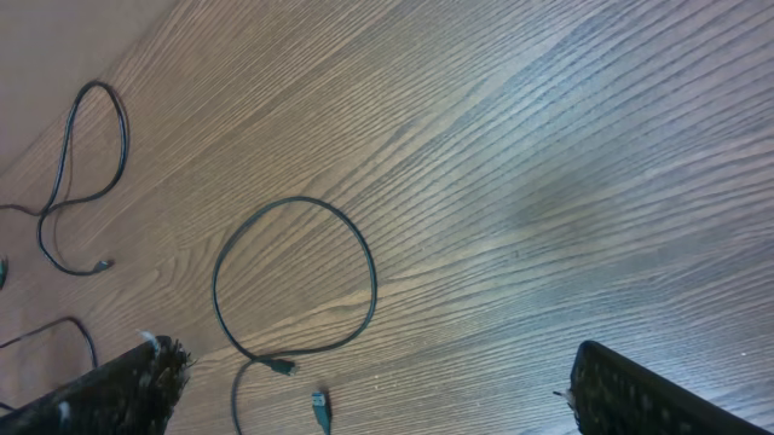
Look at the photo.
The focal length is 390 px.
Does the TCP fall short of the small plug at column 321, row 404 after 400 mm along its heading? no
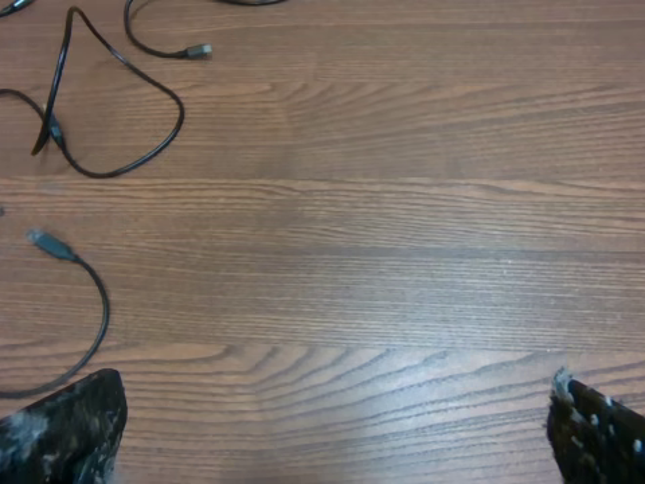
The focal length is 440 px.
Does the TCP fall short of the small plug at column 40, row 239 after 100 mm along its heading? yes
